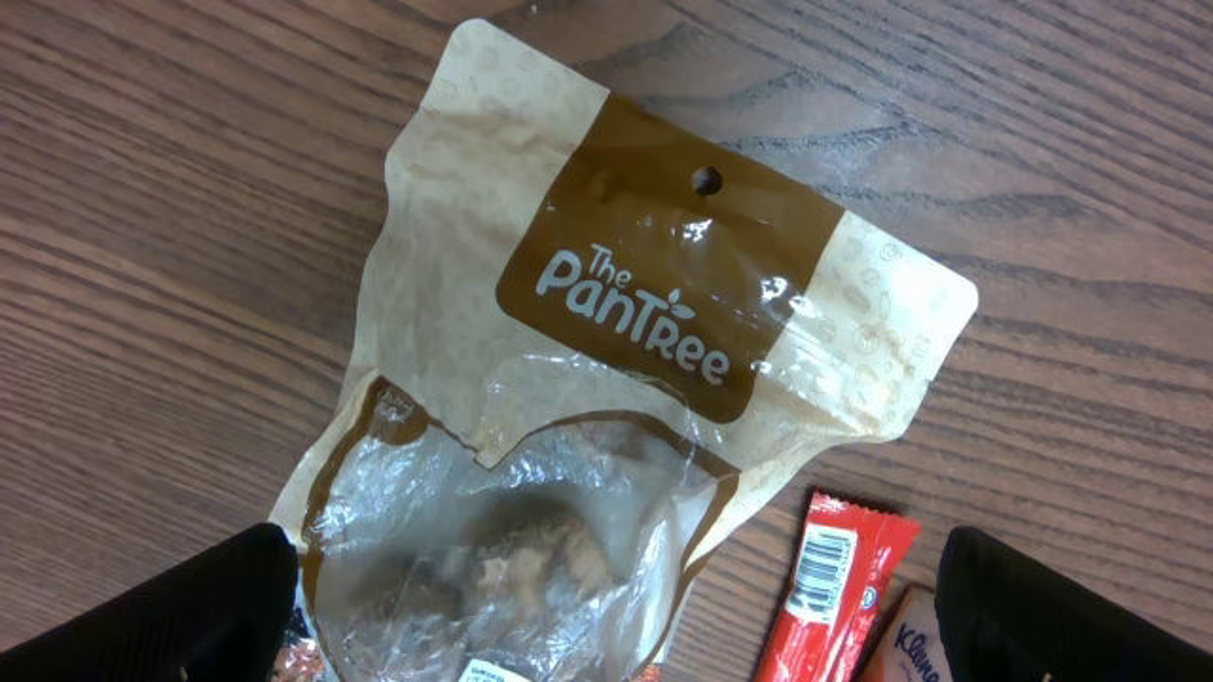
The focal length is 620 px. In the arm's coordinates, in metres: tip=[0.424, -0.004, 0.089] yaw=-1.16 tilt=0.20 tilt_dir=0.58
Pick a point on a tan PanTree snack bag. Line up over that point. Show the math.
Tan PanTree snack bag: pixel (647, 324)
Going straight down, the gripper lands at: (613, 406)
Offset right in the image ≈ 0.009 m
Offset up in the image ≈ 0.022 m
Image right, in the arm's axes = (cos(yaw), sin(yaw)) = (cos(-1.16), sin(-1.16)) = (0.399, -0.917)
Image up, in the arm's axes = (-sin(yaw), cos(yaw)) = (0.917, 0.399)
Move = offset right · image right + offset up · image up = 0.009 · (0.399, -0.917) + 0.022 · (0.917, 0.399) = (0.024, 0.001) m
Goal = tip + move = (0.424, -0.004) + (0.024, 0.001) = (0.448, -0.003) m
Distance to move = √(0.024² + 0.001²) = 0.024 m
Lined up already (within 0.02 m)? 0.024 ≥ 0.02, so no
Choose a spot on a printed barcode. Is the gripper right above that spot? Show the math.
Printed barcode: pixel (827, 548)
Going straight down, the gripper lands at: (613, 406)
Offset right in the image ≈ 0.065 m
Offset up in the image ≈ -0.053 m
Image right, in the arm's axes = (cos(yaw), sin(yaw)) = (cos(-1.16), sin(-1.16)) = (0.399, -0.917)
Image up, in the arm's axes = (-sin(yaw), cos(yaw)) = (0.917, 0.399)
Move = offset right · image right + offset up · image up = 0.065 · (0.399, -0.917) + (-0.053) · (0.917, 0.399) = (-0.023, -0.081) m
Goal = tip + move = (0.424, -0.004) + (-0.023, -0.081) = (0.401, -0.085) m
Distance to move = √((-0.023)² + (-0.081)²) = 0.084 m
Lined up (within 0.02 m)? 0.084 ≥ 0.02, so no
